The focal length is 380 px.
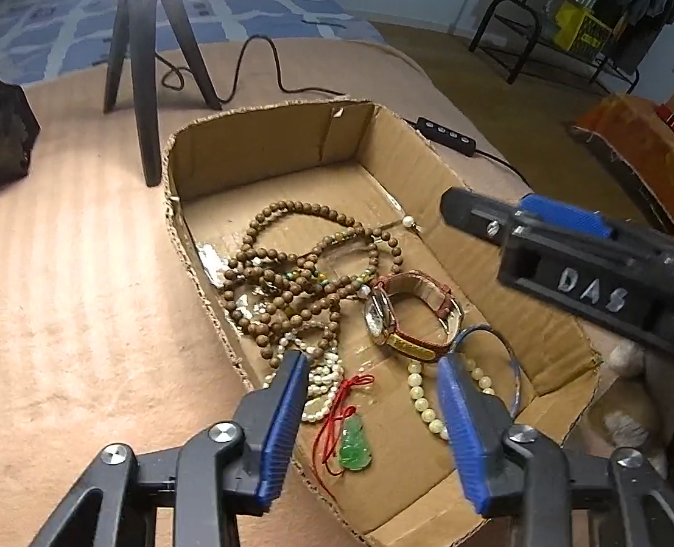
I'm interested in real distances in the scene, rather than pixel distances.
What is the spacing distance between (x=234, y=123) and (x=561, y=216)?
0.204 meters

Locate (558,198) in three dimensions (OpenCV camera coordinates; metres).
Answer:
(0.669, -0.228, 0.986)

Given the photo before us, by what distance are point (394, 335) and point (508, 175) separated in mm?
273

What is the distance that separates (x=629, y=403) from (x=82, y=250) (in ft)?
1.046

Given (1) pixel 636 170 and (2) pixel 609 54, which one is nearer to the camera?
(1) pixel 636 170

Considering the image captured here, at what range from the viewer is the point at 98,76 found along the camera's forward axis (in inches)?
12.88

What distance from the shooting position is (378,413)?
7.65 inches

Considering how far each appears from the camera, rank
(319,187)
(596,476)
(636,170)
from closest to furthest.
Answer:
1. (596,476)
2. (319,187)
3. (636,170)

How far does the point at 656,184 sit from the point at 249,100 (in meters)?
1.490

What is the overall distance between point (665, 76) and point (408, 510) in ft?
11.032

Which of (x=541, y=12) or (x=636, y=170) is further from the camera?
(x=541, y=12)

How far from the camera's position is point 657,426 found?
10.1 cm

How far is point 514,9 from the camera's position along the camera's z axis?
1.477 meters

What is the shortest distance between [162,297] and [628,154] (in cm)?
162.2

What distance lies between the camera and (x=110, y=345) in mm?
186

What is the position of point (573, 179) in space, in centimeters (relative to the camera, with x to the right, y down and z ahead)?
(81.8, -33.0, 109.0)

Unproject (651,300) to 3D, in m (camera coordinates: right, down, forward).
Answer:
(0.084, 0.008, 0.075)

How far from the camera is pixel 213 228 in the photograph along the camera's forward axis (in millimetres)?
238

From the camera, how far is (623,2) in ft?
3.733

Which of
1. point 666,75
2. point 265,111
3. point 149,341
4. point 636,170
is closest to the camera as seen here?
point 149,341

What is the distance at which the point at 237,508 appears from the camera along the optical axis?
0.066m

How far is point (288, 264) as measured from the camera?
0.231 meters

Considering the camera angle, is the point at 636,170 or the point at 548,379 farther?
the point at 636,170
